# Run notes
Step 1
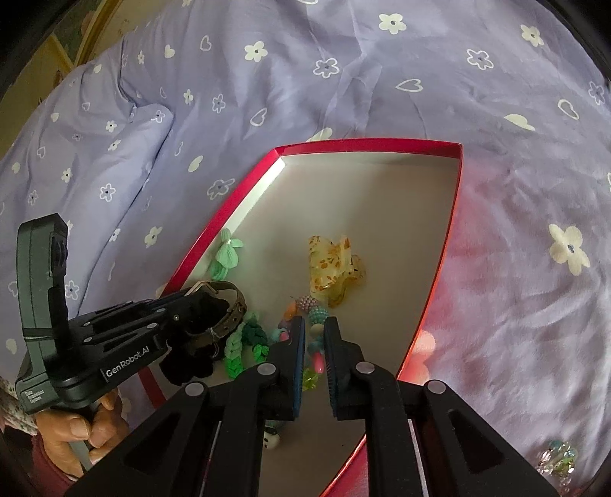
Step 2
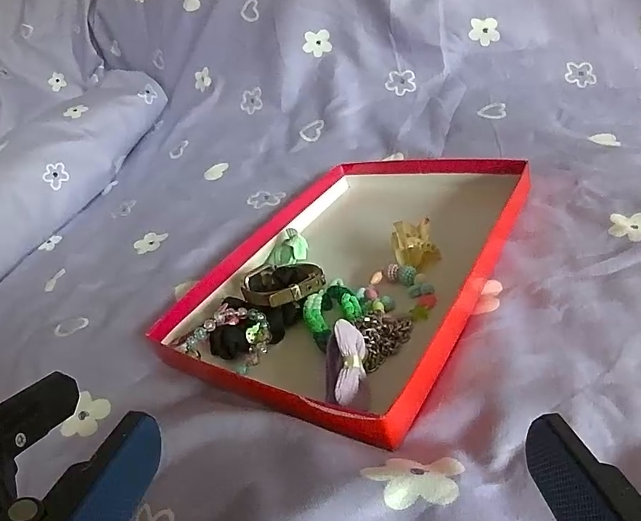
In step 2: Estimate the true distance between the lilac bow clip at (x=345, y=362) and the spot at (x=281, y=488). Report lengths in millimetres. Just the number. 80
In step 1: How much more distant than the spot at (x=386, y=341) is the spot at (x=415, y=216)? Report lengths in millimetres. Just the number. 33
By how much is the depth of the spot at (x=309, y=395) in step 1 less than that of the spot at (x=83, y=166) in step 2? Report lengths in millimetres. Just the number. 532
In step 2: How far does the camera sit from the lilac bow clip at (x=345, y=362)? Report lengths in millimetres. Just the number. 230
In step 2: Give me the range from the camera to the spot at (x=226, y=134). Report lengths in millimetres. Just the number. 669
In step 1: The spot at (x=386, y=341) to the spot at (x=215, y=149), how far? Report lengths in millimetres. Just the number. 403
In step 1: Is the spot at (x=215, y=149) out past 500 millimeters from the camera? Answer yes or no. No
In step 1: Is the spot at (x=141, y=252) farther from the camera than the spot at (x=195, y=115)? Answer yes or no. No
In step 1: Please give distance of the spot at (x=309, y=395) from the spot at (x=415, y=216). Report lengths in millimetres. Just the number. 136
